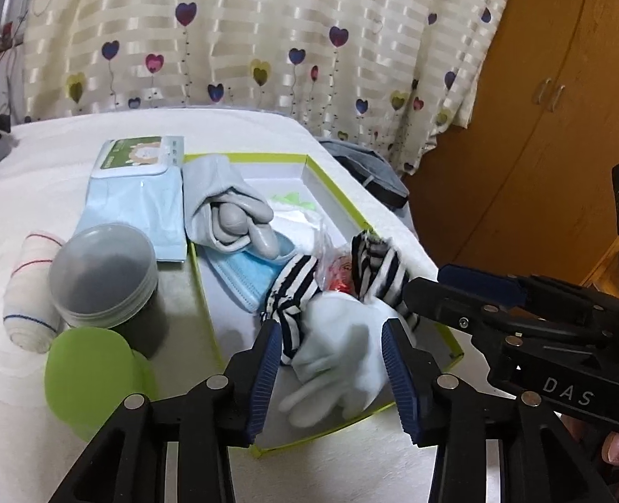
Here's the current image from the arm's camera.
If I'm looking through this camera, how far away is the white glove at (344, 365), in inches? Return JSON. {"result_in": 5.4}
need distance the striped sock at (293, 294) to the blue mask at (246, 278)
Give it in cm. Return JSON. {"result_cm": 3.7}
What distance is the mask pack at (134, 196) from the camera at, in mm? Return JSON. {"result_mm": 171}
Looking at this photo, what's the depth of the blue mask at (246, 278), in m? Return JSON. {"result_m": 0.192}
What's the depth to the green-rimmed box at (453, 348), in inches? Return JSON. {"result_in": 7.1}
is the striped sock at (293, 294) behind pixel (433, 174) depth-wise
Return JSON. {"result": false}
